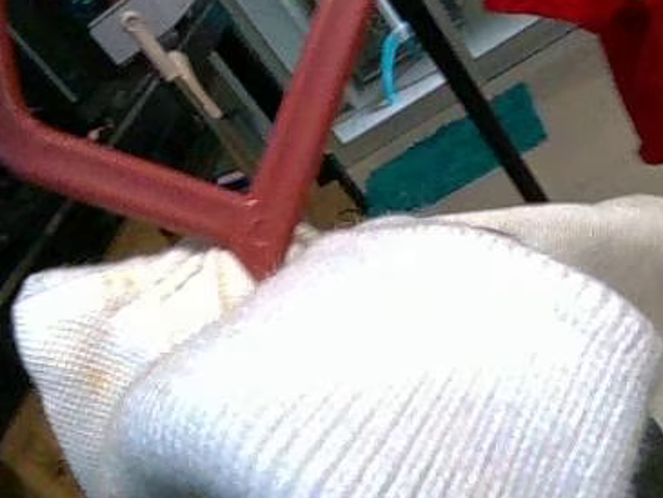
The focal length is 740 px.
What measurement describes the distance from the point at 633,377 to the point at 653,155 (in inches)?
26.33

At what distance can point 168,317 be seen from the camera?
0.306 feet

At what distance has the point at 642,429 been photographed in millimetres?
61

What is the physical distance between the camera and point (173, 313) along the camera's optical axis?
0.094m

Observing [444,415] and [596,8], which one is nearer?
[444,415]

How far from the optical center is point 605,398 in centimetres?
5.9

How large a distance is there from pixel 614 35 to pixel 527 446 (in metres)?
0.618

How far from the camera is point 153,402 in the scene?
0.063 meters

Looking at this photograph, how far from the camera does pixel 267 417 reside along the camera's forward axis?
0.190 ft

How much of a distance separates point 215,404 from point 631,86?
25.63 inches

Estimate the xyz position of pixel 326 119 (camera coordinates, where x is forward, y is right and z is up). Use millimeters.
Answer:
(93, -1, 17)

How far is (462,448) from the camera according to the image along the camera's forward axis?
5.6cm

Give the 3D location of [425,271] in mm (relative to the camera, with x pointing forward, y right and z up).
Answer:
(65, 8, -2)

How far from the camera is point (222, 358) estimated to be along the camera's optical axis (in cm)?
6.2

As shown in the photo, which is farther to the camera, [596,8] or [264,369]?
[596,8]

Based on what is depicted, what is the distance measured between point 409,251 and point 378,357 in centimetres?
1.2

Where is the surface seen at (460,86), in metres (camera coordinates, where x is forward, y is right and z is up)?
(0.690, 0.124, 0.156)

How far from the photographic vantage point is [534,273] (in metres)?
0.063

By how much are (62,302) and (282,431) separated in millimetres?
53
